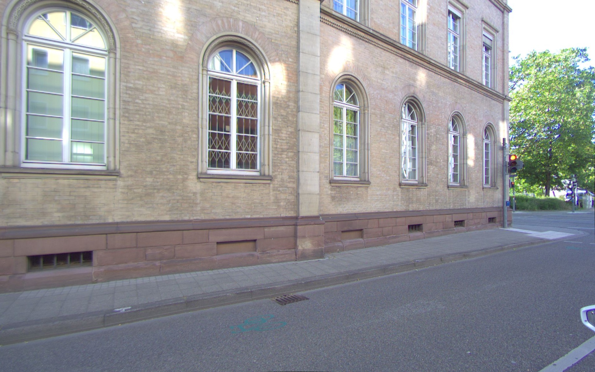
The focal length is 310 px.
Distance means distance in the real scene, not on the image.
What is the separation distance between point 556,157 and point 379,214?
35.1 m

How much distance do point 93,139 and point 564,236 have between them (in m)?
15.0

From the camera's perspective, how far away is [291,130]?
6.92 m

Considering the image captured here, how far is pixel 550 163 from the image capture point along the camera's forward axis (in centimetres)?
3727

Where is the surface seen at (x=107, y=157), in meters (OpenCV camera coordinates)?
(-3.30, -0.50, 5.24)

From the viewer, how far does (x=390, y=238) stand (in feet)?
30.2

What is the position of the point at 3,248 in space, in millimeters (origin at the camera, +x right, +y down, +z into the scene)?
(-4392, 852, 4523)

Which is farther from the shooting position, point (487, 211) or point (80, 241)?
point (487, 211)

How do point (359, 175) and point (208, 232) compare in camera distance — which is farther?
point (359, 175)

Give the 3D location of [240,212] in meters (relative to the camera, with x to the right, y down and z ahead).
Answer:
(-1.23, 0.48, 6.36)

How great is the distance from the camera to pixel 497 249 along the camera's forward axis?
348 inches

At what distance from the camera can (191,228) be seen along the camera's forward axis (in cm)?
583

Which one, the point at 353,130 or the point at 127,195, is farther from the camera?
the point at 353,130

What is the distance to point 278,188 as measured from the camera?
6781mm

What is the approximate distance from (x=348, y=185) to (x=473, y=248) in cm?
390

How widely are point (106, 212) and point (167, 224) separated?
1003 millimetres

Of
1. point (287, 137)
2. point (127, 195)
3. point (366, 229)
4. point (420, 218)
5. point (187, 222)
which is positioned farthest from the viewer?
point (420, 218)

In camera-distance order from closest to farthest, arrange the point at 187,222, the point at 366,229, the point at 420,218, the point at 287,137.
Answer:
1. the point at 187,222
2. the point at 287,137
3. the point at 366,229
4. the point at 420,218

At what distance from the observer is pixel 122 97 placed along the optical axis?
5343 mm

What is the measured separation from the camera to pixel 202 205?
19.7 feet

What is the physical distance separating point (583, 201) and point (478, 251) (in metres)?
39.1

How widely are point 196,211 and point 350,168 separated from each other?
185 inches

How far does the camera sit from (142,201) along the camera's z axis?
17.9 ft
